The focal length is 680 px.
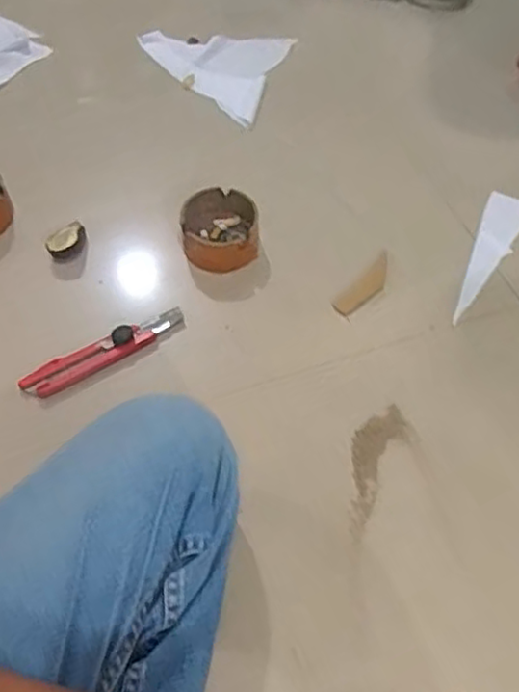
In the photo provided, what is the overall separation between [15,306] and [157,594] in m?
0.372

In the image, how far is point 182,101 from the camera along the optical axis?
88.8cm

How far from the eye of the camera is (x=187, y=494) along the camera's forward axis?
47.8 centimetres

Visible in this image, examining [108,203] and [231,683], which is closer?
[231,683]

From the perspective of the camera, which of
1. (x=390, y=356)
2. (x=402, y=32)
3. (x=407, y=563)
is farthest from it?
(x=402, y=32)

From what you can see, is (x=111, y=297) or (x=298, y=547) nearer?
(x=298, y=547)

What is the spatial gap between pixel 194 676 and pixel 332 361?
1.014 feet

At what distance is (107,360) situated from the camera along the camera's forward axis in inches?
26.09

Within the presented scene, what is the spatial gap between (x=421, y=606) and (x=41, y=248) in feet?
1.657

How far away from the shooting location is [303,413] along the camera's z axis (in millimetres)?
635

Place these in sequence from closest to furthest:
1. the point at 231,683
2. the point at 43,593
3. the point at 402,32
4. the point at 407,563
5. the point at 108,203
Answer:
the point at 43,593 < the point at 231,683 < the point at 407,563 < the point at 108,203 < the point at 402,32

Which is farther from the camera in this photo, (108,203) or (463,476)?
(108,203)

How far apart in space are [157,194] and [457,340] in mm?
374

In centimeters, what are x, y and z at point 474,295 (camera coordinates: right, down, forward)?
(21.7, -5.4, 71.7)

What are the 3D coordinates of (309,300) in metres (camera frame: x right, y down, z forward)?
(0.050, -0.048, 0.706)

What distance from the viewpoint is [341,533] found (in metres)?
0.595

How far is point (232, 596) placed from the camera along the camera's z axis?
0.566 meters

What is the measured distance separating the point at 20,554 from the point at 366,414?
32.6cm

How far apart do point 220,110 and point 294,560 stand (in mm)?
577

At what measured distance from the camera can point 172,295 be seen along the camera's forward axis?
0.700 metres

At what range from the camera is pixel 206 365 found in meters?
0.663

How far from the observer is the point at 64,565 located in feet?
1.432

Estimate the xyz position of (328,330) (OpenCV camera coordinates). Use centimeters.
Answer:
(6.8, -1.7, 68.7)
